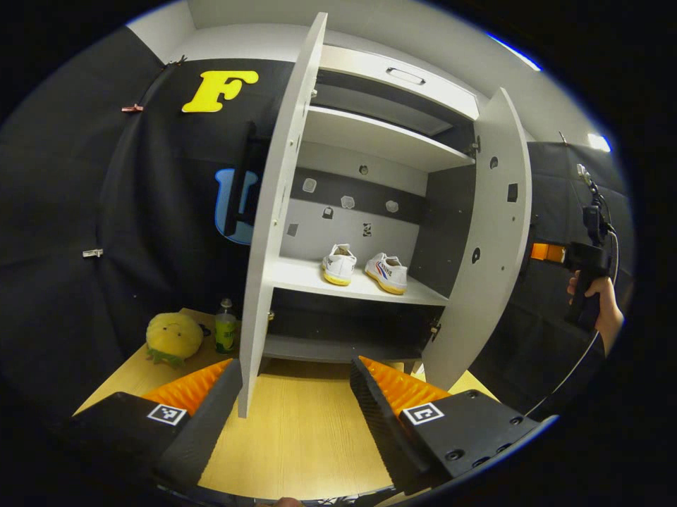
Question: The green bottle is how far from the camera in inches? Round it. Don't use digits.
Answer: Twenty-two inches.

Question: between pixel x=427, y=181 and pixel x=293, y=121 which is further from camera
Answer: Pixel x=427, y=181.

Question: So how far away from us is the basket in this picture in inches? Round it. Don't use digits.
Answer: Not in this picture.

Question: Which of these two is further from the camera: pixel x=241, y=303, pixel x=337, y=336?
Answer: Pixel x=241, y=303.

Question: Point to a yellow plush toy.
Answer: x=173, y=338

